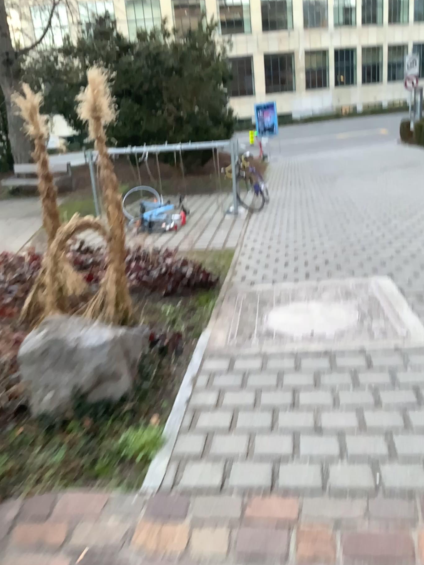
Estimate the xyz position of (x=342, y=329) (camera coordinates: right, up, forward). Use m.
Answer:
(0.87, -0.31, 3.37)

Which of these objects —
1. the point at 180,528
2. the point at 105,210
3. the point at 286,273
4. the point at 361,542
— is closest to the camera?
the point at 361,542

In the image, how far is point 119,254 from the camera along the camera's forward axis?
3.50 metres

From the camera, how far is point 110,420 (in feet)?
8.24

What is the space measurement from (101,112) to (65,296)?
1470 mm

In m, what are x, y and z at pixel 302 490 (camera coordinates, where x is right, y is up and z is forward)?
(0.36, -0.82, 2.00)

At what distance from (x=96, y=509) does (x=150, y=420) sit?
581 mm

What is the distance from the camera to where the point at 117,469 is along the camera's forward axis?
7.24ft

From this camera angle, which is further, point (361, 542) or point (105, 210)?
point (105, 210)

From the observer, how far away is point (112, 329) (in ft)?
8.68

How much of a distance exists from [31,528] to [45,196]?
2481 millimetres

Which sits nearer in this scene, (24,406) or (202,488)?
(202,488)

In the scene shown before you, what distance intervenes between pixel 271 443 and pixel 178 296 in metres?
2.15

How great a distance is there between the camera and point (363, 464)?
6.65 ft

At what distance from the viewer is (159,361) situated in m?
2.99

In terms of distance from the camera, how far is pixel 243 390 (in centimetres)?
272

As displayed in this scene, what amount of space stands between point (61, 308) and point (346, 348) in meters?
2.15

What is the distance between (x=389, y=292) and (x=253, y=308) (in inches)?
42.5

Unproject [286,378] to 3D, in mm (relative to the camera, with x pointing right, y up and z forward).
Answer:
(414, -537, 2814)

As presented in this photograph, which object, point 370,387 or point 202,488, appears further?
point 370,387

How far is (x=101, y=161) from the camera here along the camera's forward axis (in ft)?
10.8

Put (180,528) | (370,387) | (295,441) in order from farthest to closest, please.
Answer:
(370,387) > (295,441) > (180,528)

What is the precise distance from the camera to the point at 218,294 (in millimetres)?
4327
